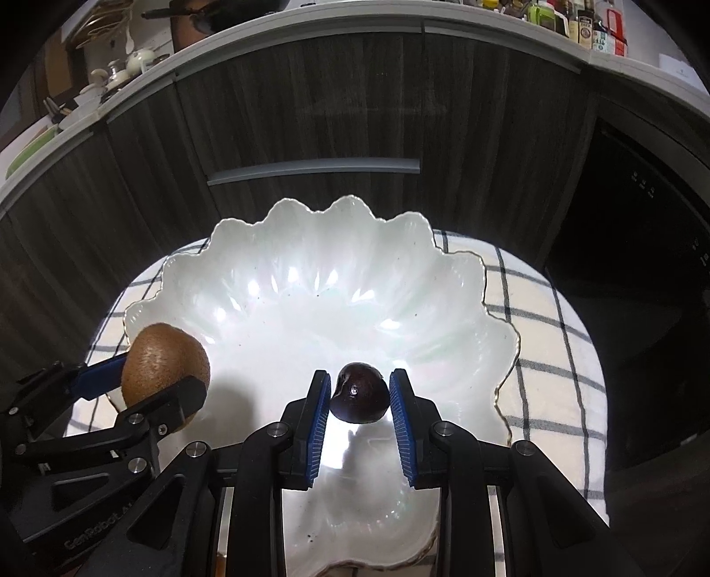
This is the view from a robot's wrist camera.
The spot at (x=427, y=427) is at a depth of 8 centimeters.
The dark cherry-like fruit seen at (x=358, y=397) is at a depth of 11 centimeters.
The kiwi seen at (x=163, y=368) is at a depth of 11 centimeters.
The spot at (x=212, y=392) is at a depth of 20 centimeters.
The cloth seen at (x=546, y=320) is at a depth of 22 centimeters.
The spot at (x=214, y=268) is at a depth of 23 centimeters.
